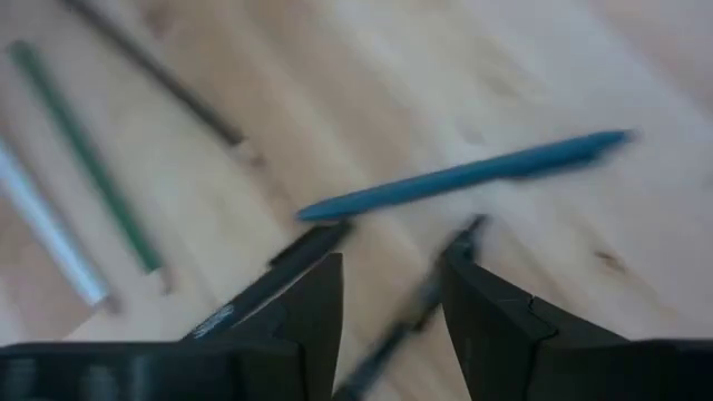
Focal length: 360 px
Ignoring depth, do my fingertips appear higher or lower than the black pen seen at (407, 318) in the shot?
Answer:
higher
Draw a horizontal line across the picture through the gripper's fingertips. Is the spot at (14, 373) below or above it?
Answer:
below
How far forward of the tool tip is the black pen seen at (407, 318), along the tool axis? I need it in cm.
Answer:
2.9 cm
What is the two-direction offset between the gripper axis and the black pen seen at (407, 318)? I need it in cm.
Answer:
right 1.0 cm, down 4.3 cm
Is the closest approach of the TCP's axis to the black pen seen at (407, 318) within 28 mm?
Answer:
no
